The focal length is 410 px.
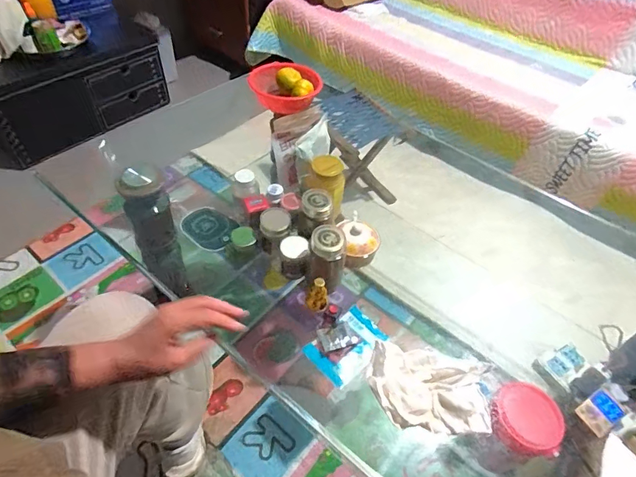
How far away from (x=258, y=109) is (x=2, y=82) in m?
0.869

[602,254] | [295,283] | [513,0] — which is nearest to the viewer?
[295,283]

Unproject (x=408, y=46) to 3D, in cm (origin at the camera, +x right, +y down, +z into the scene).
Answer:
(32.5, -69.4, 148.4)

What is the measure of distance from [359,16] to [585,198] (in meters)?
1.044

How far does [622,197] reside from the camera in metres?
1.214

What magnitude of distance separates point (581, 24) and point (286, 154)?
3.943 ft

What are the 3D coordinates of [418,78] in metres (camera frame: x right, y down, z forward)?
(0.356, -0.567, 1.458)

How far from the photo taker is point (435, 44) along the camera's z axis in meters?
1.479

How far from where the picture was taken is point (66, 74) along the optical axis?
55.01 inches

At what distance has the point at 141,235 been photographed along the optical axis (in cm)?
85.4

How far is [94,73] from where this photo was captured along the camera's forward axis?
1436mm

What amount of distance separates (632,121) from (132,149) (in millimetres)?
1744

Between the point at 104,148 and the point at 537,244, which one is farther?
the point at 104,148

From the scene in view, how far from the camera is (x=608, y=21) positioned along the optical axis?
138.8 centimetres

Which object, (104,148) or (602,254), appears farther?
(104,148)

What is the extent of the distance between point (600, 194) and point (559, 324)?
0.416 metres

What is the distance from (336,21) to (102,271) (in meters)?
1.229

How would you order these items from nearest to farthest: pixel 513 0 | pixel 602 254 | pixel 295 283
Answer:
1. pixel 295 283
2. pixel 602 254
3. pixel 513 0

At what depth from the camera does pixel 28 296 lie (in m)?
1.099

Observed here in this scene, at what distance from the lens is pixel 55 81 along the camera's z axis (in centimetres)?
140.1

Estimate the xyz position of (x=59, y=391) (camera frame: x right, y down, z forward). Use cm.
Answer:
(-27.2, 16.1, 43.3)

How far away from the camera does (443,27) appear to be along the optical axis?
1.589 metres

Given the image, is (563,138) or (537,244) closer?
(563,138)
